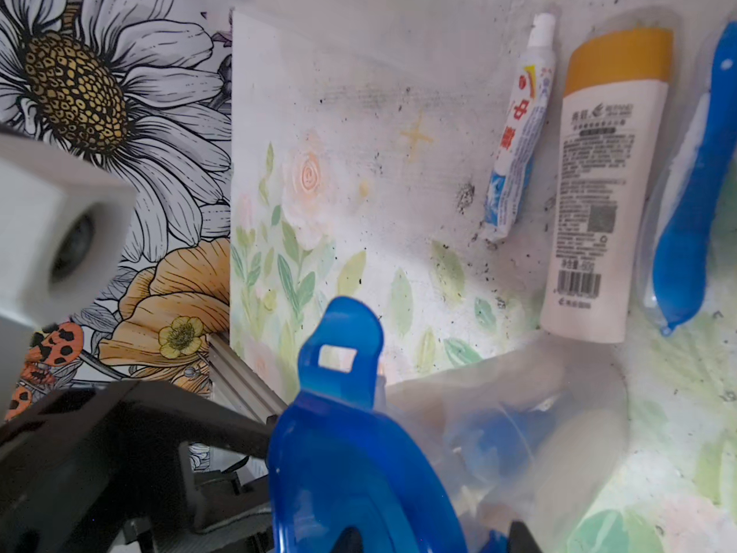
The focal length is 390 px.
**Question:** Estimate depth: the spot at (456, 364).
**Answer:** 0.249 metres

**Question:** Which lies at a shorter distance from the camera: the spot at (153, 193) or the spot at (345, 418)?
**Answer:** the spot at (345, 418)

**Question:** Depth order question: does the spot at (136, 2) come after the spot at (716, 374) going away from the camera?
**Answer:** yes

**Question:** how far away is the spot at (624, 175) from the camera in this shot
**Answer:** 0.149 metres

